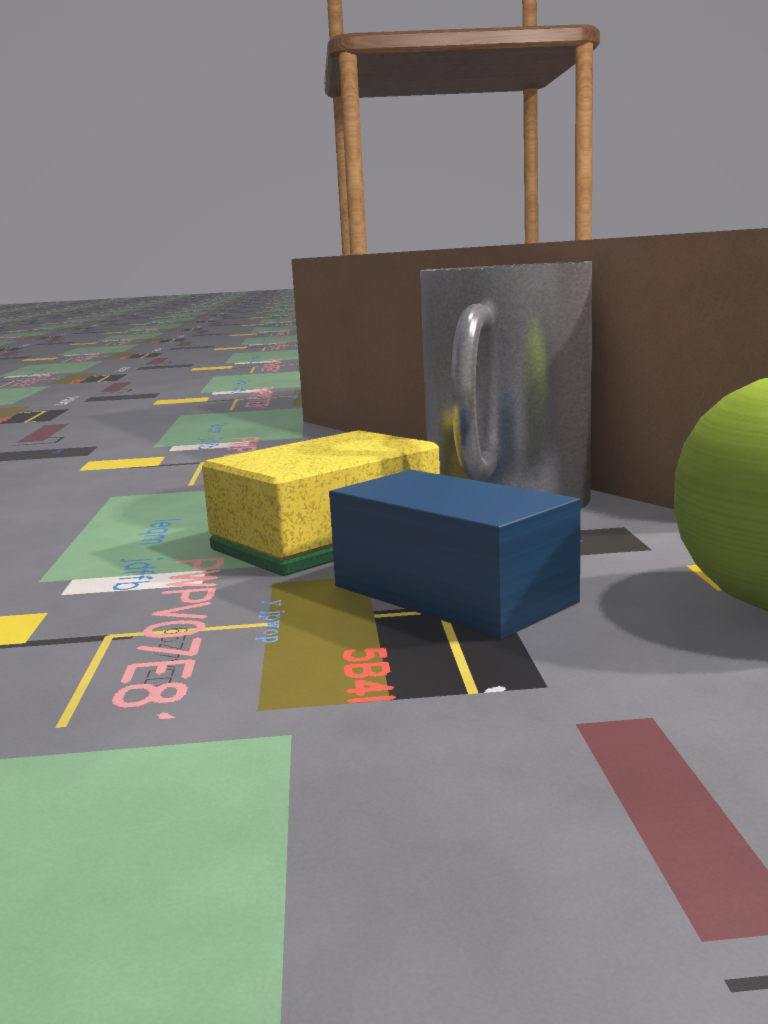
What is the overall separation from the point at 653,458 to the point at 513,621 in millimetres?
169

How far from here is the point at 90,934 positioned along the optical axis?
17.0 cm

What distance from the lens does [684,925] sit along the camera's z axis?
164 millimetres

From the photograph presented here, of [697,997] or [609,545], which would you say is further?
[609,545]

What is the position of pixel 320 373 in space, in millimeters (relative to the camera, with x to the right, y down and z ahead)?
(-46, -100, 677)

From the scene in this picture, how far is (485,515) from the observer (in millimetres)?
293

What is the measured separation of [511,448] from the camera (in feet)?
1.346

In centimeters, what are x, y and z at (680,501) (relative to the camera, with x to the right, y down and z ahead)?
(9.3, -0.3, 29.5)

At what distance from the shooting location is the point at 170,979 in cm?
15.8

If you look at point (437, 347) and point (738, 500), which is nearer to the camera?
point (738, 500)

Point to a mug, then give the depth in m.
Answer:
[511, 374], 0.402 m

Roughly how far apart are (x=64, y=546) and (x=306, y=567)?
123mm

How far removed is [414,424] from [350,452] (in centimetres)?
20.2

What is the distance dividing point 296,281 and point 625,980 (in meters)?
0.593

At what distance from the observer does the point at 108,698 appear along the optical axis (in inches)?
10.40

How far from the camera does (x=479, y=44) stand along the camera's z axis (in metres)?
1.470

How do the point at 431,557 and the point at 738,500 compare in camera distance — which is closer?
the point at 738,500

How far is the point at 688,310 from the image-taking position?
0.397m
